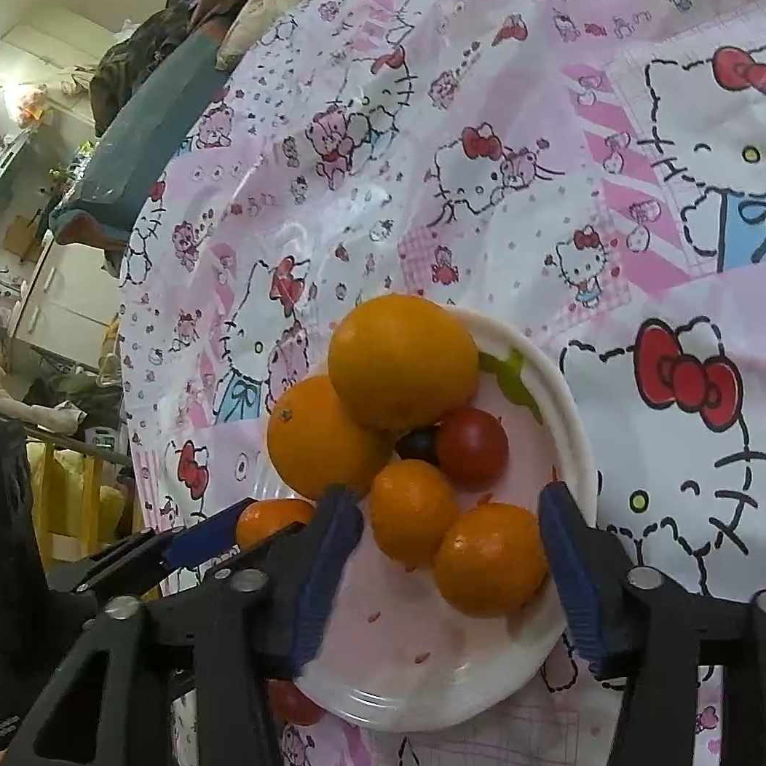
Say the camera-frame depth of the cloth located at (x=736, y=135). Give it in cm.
About 14.4 centimeters.

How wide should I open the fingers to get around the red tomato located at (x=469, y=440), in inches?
Roughly 1.2 inches.

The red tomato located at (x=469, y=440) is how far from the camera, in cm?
I'd say 17.9 centimeters.

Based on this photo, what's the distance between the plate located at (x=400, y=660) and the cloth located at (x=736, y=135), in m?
0.279 meters

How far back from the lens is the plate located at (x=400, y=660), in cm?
Estimated at 17.5 centimeters.

